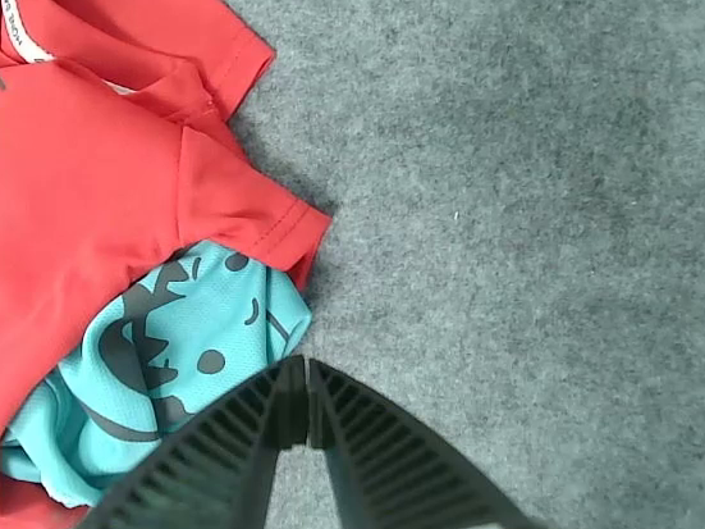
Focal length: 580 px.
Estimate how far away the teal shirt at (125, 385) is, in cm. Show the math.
Real size ≈ 12.4 cm
Edges: (10, 476), (274, 269)
Size in pixels = √((274 − 10)² + (476 − 269)²) = 335 px
Depth = focal length × real size / size in pixels = 580 × 12.4 / 335 = 21.5 cm
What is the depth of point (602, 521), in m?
0.26
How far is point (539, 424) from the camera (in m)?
0.26
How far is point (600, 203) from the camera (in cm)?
24.2
